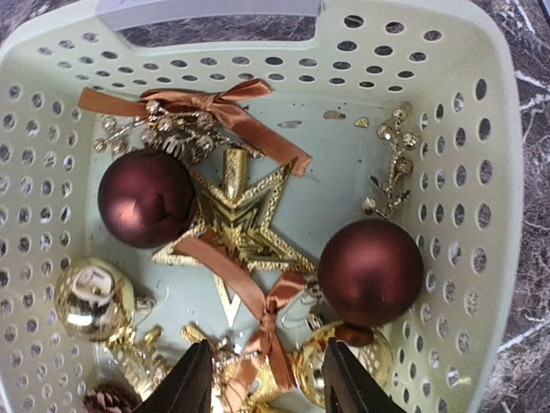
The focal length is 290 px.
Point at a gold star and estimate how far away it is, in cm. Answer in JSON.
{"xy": [234, 218], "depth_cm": 15.1}
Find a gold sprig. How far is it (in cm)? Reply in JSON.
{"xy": [401, 141], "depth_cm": 14.2}
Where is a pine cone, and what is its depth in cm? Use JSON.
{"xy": [107, 397], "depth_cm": 14.2}
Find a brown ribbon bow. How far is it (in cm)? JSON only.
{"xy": [220, 105], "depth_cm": 15.1}
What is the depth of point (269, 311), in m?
0.149
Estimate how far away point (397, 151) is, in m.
0.144
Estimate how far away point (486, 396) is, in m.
0.142
